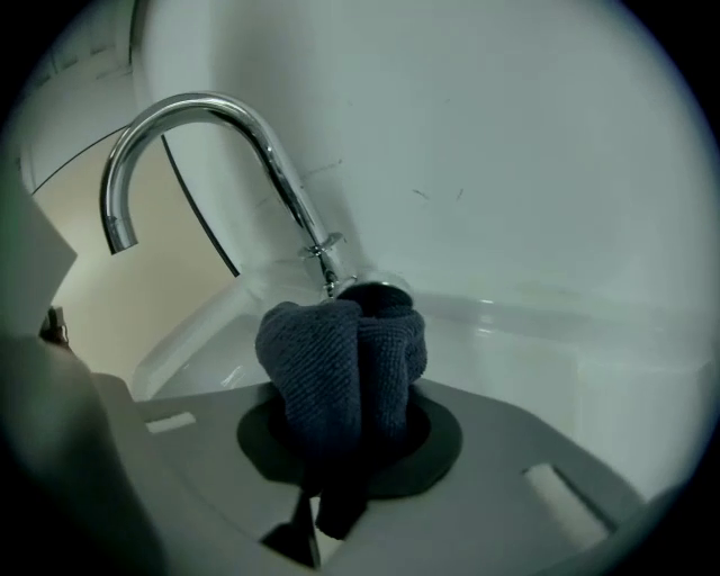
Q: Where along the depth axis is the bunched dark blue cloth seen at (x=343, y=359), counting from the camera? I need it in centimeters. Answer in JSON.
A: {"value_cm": 6}
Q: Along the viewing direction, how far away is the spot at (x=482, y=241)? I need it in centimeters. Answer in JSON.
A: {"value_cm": 12}
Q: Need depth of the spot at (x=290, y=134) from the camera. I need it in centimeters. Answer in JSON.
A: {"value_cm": 15}
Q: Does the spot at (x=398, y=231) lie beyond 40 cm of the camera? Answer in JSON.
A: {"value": false}
